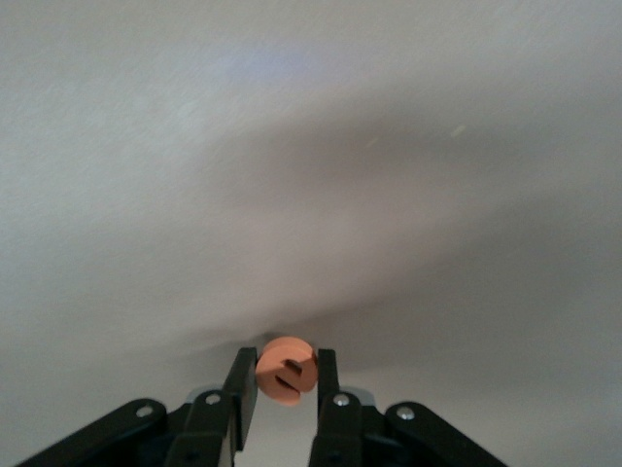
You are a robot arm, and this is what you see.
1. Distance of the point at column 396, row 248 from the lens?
15.9 centimeters
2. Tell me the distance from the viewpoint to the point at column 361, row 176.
15.1 centimeters
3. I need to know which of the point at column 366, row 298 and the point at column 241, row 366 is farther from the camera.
the point at column 366, row 298
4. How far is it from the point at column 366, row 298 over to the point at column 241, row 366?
6.0 centimeters
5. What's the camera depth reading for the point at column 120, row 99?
14.2 centimeters
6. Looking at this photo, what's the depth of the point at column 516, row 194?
15.3 centimeters
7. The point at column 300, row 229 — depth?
15.7 centimeters
